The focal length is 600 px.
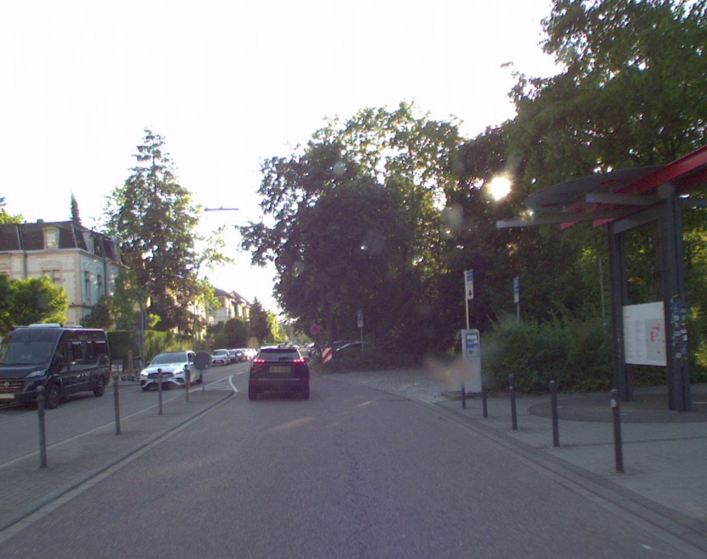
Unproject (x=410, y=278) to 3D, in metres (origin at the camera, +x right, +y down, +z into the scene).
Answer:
(2.96, 0.05, 33.10)

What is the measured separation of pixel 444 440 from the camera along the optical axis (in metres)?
9.33

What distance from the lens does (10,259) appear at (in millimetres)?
49750

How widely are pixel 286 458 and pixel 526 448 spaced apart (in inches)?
132

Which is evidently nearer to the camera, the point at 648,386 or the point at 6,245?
the point at 648,386

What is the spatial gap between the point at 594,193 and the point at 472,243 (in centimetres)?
1729

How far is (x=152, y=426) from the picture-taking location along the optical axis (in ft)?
36.1

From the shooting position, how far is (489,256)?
2762 cm

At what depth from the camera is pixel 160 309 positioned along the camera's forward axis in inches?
2400

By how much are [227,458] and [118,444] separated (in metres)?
2.18

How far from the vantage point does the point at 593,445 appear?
8.31 meters

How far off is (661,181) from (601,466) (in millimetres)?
6219

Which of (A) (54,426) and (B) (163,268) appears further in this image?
(B) (163,268)

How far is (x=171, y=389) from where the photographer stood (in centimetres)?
2206

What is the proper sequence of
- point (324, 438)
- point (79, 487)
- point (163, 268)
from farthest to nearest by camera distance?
point (163, 268) → point (324, 438) → point (79, 487)

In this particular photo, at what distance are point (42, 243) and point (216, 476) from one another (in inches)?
2010

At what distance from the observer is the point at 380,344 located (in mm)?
33096

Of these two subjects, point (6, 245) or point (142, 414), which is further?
point (6, 245)

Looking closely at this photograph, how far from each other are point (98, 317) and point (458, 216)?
3107 centimetres

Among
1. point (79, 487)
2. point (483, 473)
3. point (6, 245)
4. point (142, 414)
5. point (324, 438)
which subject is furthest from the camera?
point (6, 245)

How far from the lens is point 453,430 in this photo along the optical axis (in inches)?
415

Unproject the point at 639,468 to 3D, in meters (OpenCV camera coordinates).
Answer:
(3.16, 2.09, 6.80)

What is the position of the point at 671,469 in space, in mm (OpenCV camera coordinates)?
(3459, 2071, 6694)
